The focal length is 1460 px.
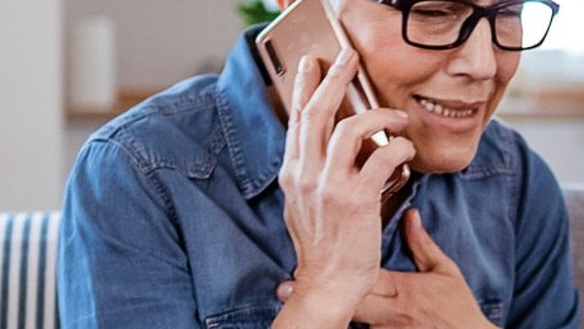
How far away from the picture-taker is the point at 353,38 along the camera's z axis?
1206mm

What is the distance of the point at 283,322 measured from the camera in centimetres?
117

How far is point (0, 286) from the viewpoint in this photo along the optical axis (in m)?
1.62

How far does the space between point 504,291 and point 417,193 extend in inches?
5.3

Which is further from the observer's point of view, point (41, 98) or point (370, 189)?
point (41, 98)

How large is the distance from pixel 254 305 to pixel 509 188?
1.09 ft

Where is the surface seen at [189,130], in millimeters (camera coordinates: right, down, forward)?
(-88, -30, 1278)

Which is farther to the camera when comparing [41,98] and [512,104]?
[512,104]

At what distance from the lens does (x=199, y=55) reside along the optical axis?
5169mm

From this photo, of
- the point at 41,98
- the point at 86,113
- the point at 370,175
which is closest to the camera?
the point at 370,175

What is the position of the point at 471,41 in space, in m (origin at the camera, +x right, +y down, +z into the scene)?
(0.15, -0.10, 1.17)

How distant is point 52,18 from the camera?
3294 millimetres

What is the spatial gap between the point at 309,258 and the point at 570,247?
1.79 feet

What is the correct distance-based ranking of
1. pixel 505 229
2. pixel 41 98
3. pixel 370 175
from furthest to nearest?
1. pixel 41 98
2. pixel 505 229
3. pixel 370 175

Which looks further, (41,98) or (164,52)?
(164,52)

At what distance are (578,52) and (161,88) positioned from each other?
1491 millimetres

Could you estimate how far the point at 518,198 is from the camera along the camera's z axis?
1.46 metres

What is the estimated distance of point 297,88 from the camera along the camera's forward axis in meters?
1.19

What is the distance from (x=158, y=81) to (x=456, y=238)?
3.87 metres

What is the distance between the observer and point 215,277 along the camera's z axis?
1.23 meters

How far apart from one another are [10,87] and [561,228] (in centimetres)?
205

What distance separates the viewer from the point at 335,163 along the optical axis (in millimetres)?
1147

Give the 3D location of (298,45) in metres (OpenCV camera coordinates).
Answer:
(0.01, -0.10, 1.22)
